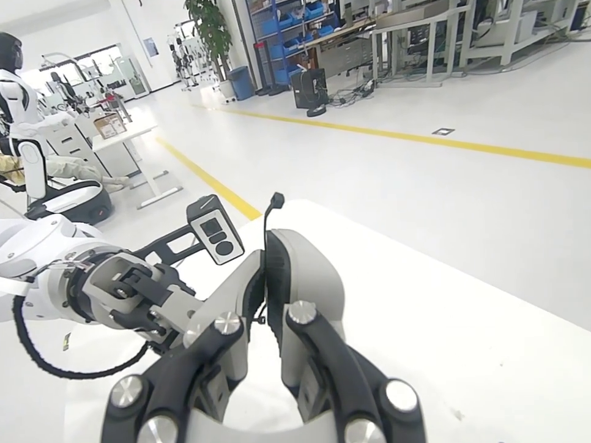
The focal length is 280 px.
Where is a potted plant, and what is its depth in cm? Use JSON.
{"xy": [200, 6], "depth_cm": 437.5}
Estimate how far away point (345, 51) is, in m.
3.71
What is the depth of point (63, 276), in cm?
21.5
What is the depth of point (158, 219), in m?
2.34
